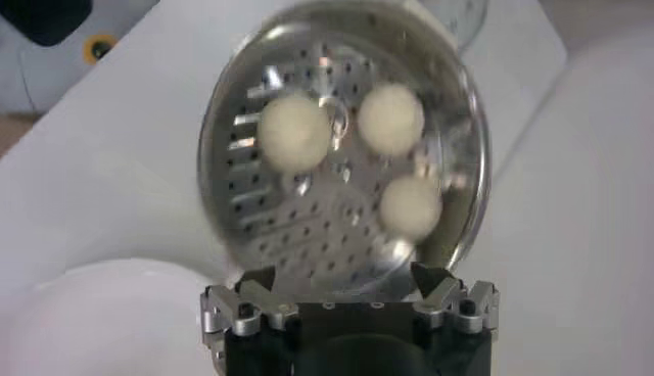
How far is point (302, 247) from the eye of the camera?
1.221ft

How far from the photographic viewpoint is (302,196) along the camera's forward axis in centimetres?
36.8

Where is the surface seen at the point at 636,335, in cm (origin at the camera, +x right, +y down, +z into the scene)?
(34.1, 15.8, 37.2)

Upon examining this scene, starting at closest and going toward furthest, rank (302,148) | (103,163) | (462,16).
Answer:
(302,148)
(103,163)
(462,16)

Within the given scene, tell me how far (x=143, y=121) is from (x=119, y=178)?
0.260 ft

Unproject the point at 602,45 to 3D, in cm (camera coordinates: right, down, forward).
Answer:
(56.8, -31.0, 69.5)

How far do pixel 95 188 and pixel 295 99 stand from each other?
0.946ft

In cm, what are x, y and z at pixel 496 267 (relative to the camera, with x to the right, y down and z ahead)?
(27.4, 12.0, 55.1)

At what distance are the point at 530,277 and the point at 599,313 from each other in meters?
0.098

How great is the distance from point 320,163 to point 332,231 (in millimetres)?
78

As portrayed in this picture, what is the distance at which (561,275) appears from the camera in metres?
0.468

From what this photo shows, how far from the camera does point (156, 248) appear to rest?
44.5 centimetres

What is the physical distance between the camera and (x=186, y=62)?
445 millimetres

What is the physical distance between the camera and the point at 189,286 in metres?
0.442

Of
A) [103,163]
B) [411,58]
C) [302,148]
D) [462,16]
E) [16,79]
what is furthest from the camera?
[16,79]

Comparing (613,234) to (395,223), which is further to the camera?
(613,234)

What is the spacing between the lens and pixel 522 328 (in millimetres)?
461

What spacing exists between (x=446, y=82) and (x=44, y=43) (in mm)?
962

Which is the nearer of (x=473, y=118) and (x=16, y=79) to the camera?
(x=473, y=118)

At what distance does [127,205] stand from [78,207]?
0.053 metres

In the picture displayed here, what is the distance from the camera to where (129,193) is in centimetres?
42.9

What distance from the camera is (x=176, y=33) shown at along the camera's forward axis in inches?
17.27

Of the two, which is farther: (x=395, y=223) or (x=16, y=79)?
(x=16, y=79)
